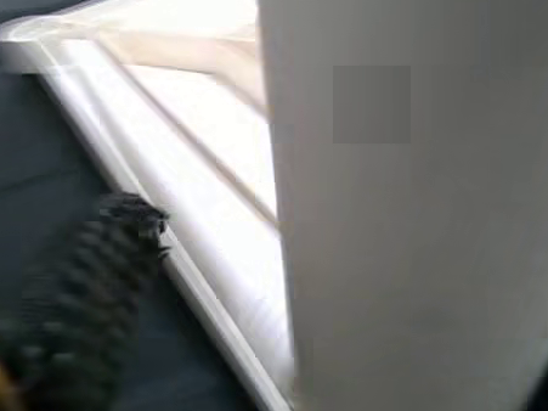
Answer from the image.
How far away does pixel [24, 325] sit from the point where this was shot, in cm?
Approximately 6 cm
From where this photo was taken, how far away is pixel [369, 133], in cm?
Approximately 6 cm
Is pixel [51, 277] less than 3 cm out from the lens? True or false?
False
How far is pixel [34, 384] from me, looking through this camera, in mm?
Approximately 61 mm
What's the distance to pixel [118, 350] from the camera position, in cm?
Approximately 7 cm
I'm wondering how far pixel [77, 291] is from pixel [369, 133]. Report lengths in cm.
Approximately 5 cm
